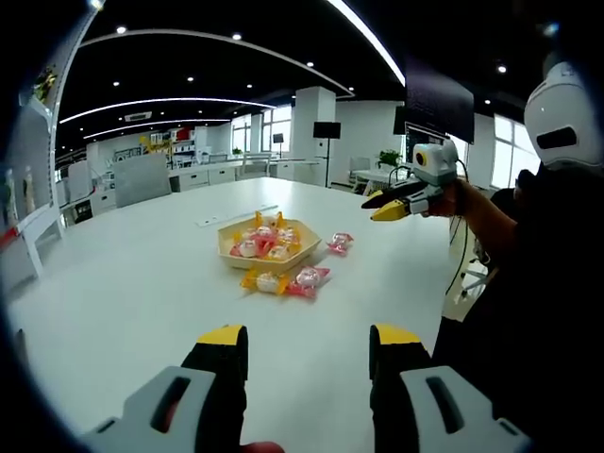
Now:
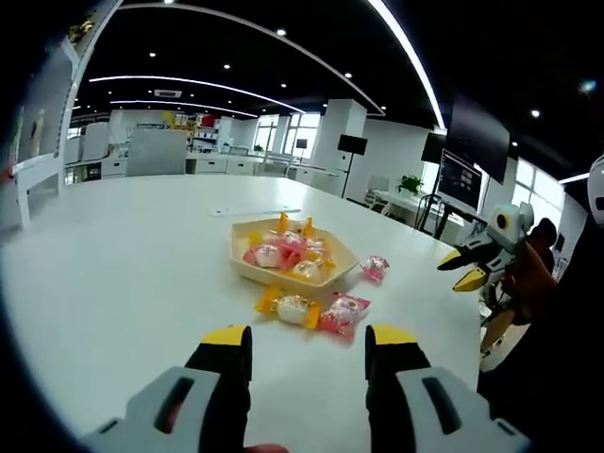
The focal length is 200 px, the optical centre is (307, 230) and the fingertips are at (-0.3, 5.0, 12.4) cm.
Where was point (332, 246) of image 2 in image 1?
[301, 231]
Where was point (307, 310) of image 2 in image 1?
[277, 281]
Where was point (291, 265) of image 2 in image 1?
[266, 252]
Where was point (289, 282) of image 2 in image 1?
[264, 264]
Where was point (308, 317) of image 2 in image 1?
[278, 286]
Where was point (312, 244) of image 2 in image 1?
[284, 233]
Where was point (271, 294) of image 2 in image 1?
[251, 274]
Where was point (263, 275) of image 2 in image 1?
[246, 262]
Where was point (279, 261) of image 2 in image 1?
[257, 251]
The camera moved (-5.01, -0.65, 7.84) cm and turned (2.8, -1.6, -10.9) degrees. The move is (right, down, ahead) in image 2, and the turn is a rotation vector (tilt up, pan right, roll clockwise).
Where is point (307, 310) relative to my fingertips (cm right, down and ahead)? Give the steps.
Match in image 1: (277, 281)
Lens distortion: small
Corrected for the turn = (277, 281) rotated by (-2.8, 1.6, 10.9) degrees = (272, 285)
Parallax in x = 272 - 307 = -35 px
Pixels from centre = 272 - 307 = -35 px
Depth = (focal length * move right - pixels from centre * move ahead) / parallax = (200 * (-5.01) - (-35) * 7.84) / (-35) = (-1002 - (-274.4)) / (-35) = -727.6 / (-35) = 20.8 cm
Right of the camera ≈ -0.1 cm
Down from the camera ≈ 8.8 cm
From the fingertips = (right, down, depth) - fingertips = (-0.1, 8.8, 20.8) - (-0.3, 5.0, 12.4) = (0.2, 3.8, 8.4) cm
Between the fingers? no
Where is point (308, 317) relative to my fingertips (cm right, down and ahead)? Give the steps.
Match in image 1: (278, 286)
Lens distortion: small
Corrected for the turn = (278, 286) rotated by (-2.8, 1.6, 10.9) degrees = (272, 290)
Parallax in x = 272 - 308 = -36 px
Pixels from centre = 272 - 307 = -35 px
Depth = (focal length * move right - pixels from centre * move ahead) / parallax = (200 * (-5.01) - (-35) * 7.84) / (-36) = (-1002 - (-274.4)) / (-36) = -727.6 / (-36) = 20.2 cm
Right of the camera ≈ 0.0 cm
Down from the camera ≈ 9.5 cm
From the fingertips = (right, down, depth) - fingertips = (0.0, 9.5, 20.2) - (-0.3, 5.0, 12.4) = (0.3, 4.5, 7.8) cm
Between the fingers? no
